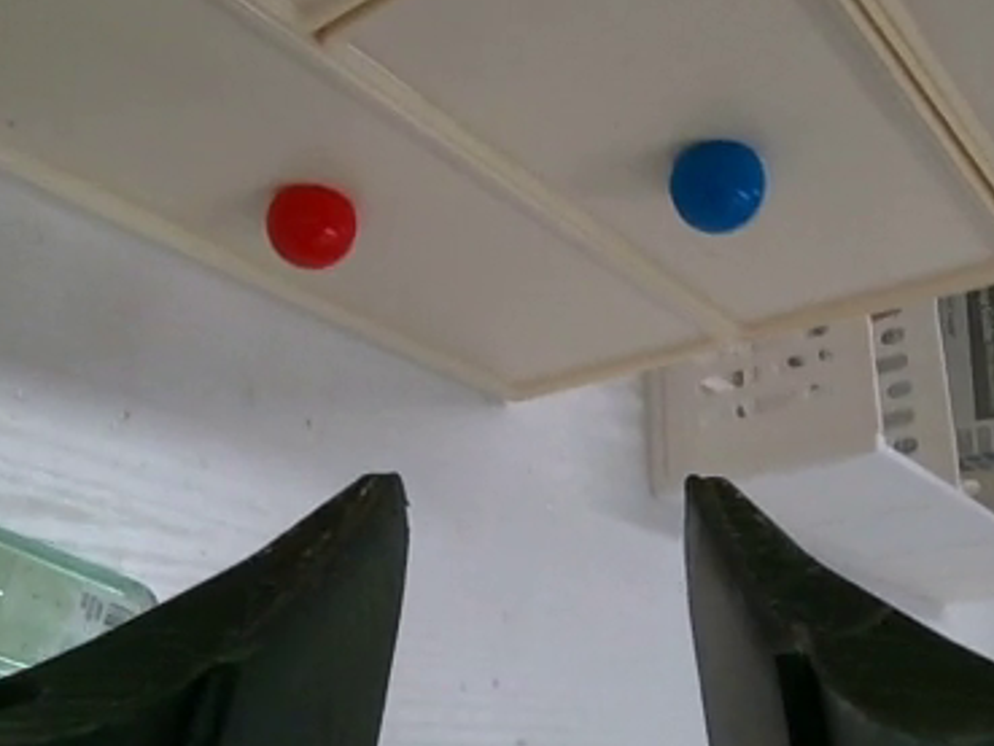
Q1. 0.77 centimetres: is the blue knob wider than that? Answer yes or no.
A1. Yes.

